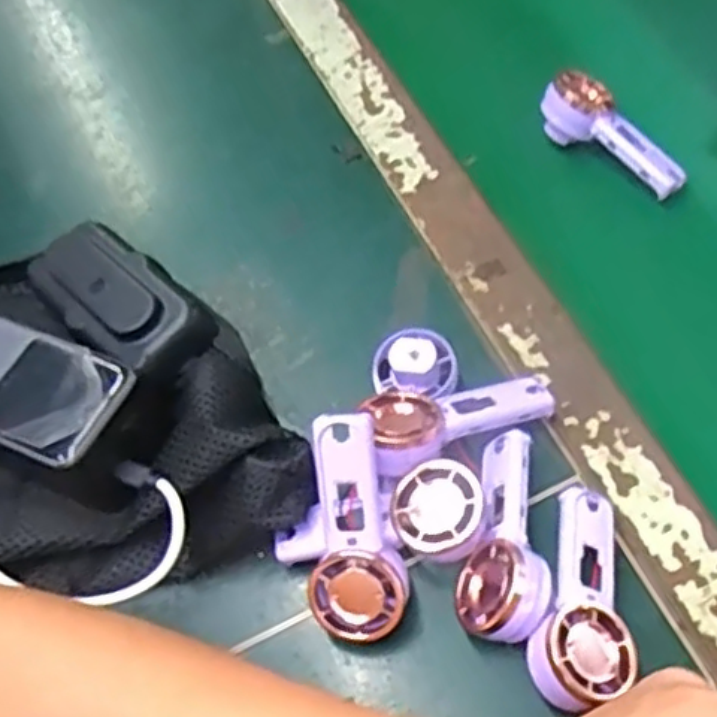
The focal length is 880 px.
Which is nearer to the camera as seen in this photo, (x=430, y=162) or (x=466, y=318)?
(x=466, y=318)

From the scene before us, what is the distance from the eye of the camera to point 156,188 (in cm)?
52.3

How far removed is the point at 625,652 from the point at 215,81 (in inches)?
16.12

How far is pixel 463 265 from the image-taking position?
0.473m

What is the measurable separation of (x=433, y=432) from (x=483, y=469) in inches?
1.31

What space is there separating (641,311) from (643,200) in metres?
0.063

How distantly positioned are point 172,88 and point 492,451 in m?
0.313

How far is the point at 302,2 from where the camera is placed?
59.5 centimetres

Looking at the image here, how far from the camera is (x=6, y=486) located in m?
0.417

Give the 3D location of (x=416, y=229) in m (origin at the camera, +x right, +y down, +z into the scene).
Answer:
(0.033, -0.069, 0.488)

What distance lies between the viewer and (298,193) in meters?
0.501

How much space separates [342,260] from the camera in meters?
0.479

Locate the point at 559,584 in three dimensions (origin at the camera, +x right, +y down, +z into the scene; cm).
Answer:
(8.3, 9.3, 35.0)

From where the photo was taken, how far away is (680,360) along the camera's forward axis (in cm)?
46.4

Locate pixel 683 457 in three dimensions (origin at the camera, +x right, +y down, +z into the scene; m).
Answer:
(0.173, 0.053, 0.455)

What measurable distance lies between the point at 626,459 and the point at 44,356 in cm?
26.7

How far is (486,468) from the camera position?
398mm

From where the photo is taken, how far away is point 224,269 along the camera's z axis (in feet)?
1.582

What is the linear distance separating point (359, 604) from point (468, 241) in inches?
8.23
